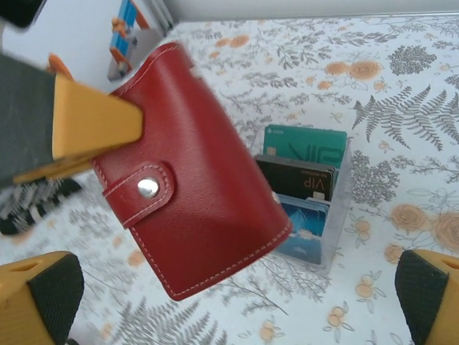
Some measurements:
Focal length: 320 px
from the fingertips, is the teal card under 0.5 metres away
yep
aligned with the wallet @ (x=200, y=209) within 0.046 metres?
yep
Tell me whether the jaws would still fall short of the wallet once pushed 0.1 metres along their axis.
nope
